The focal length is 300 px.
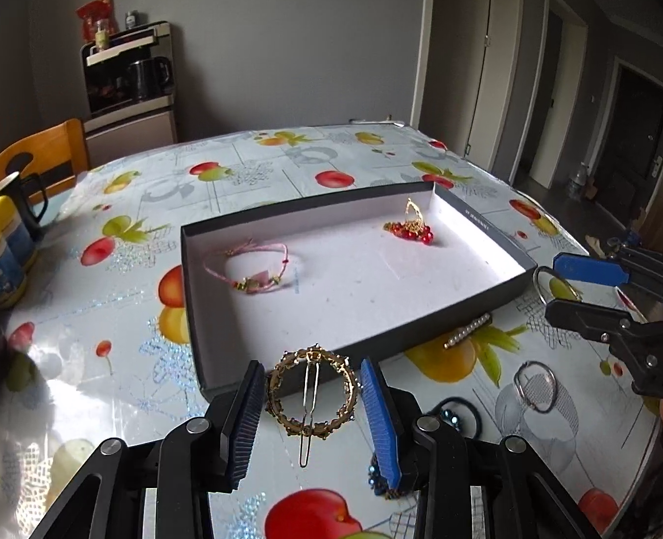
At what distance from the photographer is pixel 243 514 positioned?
0.398 ft

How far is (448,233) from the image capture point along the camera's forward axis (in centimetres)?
33.1

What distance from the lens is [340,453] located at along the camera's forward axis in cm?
15.6

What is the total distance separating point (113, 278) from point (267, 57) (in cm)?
131.6

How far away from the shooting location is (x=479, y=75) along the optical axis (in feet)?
5.971

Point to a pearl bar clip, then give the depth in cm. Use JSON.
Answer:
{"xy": [467, 330], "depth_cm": 22.3}

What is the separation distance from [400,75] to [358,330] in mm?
1681

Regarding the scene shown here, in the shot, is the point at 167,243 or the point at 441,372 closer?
the point at 441,372

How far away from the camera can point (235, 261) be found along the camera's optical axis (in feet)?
0.897

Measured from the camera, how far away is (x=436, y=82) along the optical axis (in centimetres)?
178.1

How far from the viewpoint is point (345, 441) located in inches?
6.36

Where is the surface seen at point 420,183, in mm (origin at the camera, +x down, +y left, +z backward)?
(-104, -107, -341)

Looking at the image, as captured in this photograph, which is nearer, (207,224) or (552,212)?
(207,224)

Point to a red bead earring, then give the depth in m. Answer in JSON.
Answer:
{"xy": [413, 230], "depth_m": 0.312}

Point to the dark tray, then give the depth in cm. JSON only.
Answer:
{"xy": [363, 281], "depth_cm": 26.2}

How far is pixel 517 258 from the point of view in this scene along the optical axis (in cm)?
25.8

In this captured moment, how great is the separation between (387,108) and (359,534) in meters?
1.783

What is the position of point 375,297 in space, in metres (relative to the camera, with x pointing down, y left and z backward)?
(0.023, -0.037, -0.249)

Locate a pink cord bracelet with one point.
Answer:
(251, 269)

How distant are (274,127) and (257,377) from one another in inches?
58.45

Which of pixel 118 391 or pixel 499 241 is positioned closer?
pixel 118 391

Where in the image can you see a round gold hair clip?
(313, 397)
